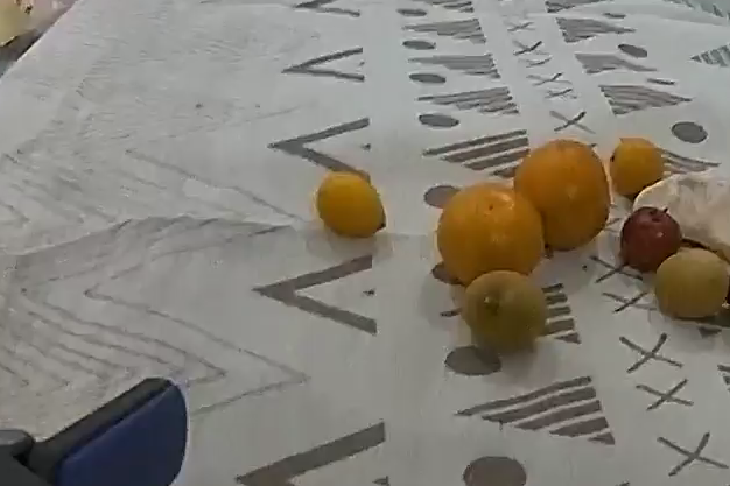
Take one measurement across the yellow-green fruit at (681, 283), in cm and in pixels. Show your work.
Physical size ≈ 2.8 cm
Opposite edges: (653, 283), (729, 283)
Size in pixels = 729 − 653 = 76 px
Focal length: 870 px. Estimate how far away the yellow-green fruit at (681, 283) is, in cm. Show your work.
Depth = focal length × physical size / size in pixels = 870 × 2.8 / 76 = 32.1 cm
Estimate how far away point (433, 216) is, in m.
0.352
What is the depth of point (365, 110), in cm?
39.9
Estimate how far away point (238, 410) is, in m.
0.250
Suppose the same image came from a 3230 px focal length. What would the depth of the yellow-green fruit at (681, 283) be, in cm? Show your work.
Depth = focal length × physical size / size in pixels = 3230 × 2.8 / 76 = 119.0 cm
